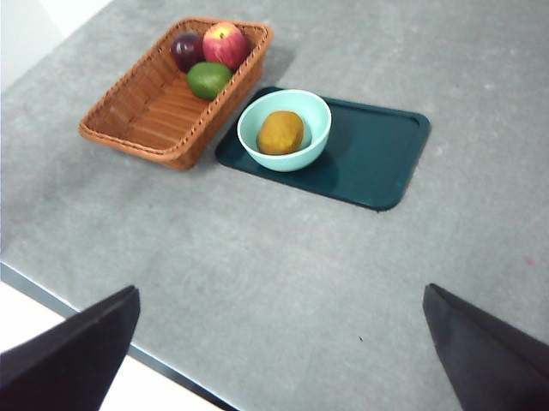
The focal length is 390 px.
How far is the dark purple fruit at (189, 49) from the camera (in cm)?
66.3
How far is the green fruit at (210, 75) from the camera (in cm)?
59.9
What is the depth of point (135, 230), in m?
0.509
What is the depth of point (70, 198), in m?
0.565
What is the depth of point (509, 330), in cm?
9.0
